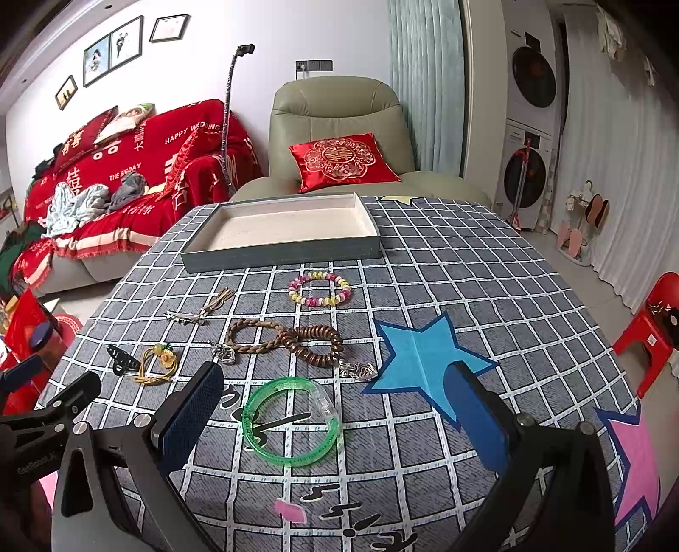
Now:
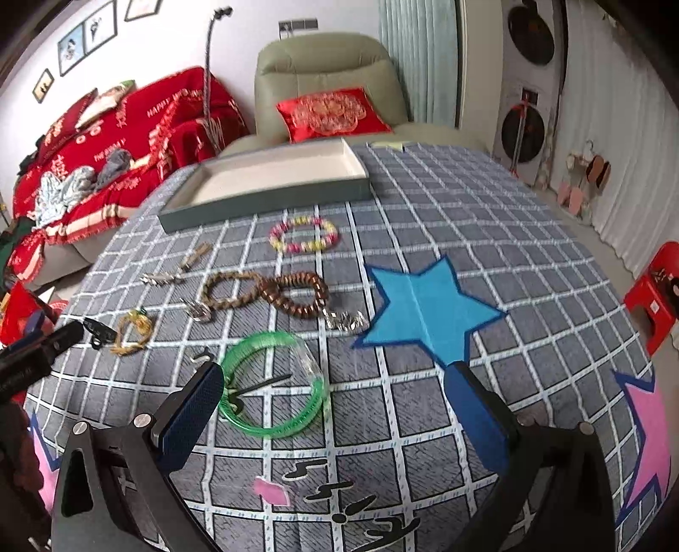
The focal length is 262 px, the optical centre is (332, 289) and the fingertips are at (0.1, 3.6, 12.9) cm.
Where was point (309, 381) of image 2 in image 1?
[325, 420]
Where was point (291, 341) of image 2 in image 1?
[310, 385]
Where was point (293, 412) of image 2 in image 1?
[311, 445]
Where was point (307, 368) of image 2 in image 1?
[324, 409]
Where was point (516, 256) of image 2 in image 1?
[509, 312]
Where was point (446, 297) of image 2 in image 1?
[444, 351]
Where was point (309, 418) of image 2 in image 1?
[325, 450]
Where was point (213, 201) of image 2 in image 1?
[234, 248]
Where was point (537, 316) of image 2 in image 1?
[526, 365]
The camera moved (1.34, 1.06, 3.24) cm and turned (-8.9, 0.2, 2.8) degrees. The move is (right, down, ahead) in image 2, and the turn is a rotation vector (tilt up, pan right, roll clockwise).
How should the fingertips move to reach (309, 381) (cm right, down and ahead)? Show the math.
In image 1: (325, 420)
Lens distortion: small
Corrected for the turn = (325, 420) rotated by (8.9, -0.2, -2.8) degrees = (330, 373)
Parallax in x = 330 − 309 = 21 px
Pixels from centre = 330 − 332 = -2 px
Depth = (focal length × move right − pixels from centre × move ahead) / parallax = (262 × 1.34 − (-2) × 3.24) / 21 = (351.08 − (-6.48)) / 21 = 357.56 / 21 = 17.0 cm
Right of the camera ≈ -1.6 cm
Down from the camera ≈ 6.2 cm
Offset = (right, down, depth) − fingertips = (-1.6, 6.2, 17.0) − (0.1, 3.6, 12.9) = (-1.7, 2.6, 4.1) cm
Between the fingers? no
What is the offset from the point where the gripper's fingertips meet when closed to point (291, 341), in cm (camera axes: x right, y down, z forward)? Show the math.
In image 1: (310, 385)
Lens distortion: small
Corrected for the turn = (310, 385) rotated by (8.9, -0.2, -2.8) degrees = (314, 342)
Parallax in x = 314 − 291 = 23 px
Pixels from centre = 314 − 332 = -18 px
Depth = (focal length × move right − pixels from centre × move ahead) / parallax = (262 × 1.34 − (-18) × 3.24) / 23 = (351.08 − (-58.32)) / 23 = 409.4 / 23 = 17.8 cm
Right of the camera = (x − centre x) × depth / focal length = (291 − 332) × 17.8 / 262 = -2.8 cm
Down from the camera = (y − centre y) × depth / focal length = (341 − 289) × 17.8 / 262 = 3.5 cm
Offset = (right, down, depth) − fingertips = (-2.8, 3.5, 17.8) − (0.1, 3.6, 12.9) = (-2.9, -0.1, 4.9) cm
Between the fingers? no
